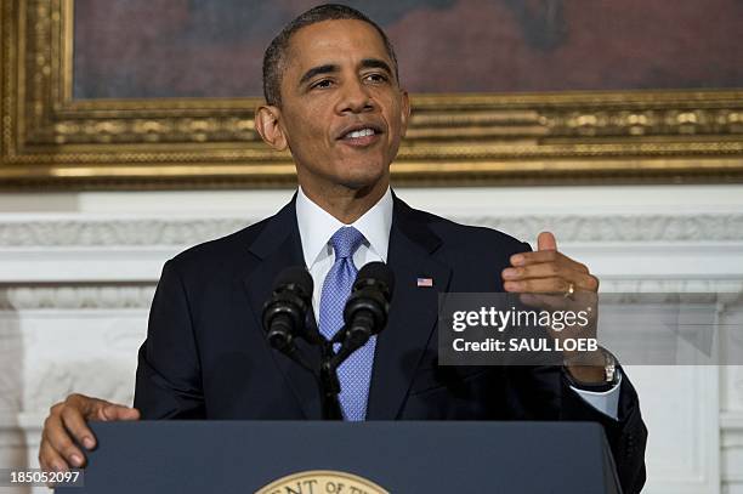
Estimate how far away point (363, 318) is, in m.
6.036
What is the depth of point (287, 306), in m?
6.036
